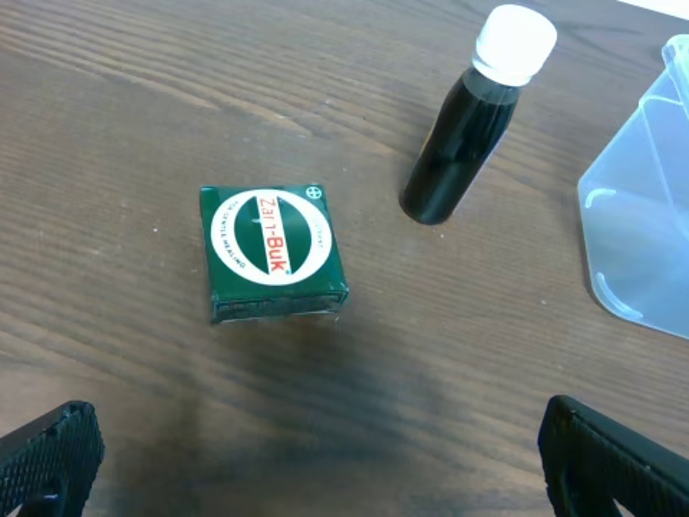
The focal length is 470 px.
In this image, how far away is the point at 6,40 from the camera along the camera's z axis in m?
0.285

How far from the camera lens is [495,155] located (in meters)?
0.329

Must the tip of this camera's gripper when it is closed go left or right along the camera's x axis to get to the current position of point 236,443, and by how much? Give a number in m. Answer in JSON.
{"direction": "left", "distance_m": 0.036}

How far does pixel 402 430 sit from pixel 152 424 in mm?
105

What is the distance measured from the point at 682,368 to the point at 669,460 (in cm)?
23.5

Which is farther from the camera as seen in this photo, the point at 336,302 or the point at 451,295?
the point at 451,295

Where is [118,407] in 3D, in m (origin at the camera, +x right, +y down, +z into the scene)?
(-0.092, 0.060, 0.181)

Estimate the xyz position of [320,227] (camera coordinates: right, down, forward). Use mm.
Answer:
(-12, -15, 223)

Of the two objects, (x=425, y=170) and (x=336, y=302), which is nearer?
(x=336, y=302)

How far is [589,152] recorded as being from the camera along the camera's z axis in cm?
35.6

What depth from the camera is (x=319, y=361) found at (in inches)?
8.41

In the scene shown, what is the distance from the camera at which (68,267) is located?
209 millimetres

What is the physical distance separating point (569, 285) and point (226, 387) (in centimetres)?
20.0

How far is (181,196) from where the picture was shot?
9.77 inches

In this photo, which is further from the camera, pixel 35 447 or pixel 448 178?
pixel 448 178

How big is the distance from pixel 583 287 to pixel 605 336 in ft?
0.100

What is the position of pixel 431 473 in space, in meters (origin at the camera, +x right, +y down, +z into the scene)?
(0.036, 0.090, 0.198)

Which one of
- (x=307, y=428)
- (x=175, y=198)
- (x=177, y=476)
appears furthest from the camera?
(x=175, y=198)

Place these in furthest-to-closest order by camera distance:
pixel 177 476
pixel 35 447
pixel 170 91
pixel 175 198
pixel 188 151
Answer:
pixel 170 91 → pixel 188 151 → pixel 175 198 → pixel 177 476 → pixel 35 447

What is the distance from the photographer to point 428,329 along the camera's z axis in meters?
0.237

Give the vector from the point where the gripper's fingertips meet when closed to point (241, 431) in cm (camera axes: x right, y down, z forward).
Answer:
(-3.4, 3.7, 9.3)

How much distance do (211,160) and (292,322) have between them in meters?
0.112

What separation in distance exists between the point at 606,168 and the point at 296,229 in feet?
0.641

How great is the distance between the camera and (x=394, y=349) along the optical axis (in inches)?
8.91

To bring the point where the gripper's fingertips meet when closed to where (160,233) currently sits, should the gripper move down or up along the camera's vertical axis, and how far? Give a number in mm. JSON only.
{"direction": "up", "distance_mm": 47}

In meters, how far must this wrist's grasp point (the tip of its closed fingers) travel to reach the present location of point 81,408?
0.044

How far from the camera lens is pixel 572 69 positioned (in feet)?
1.385
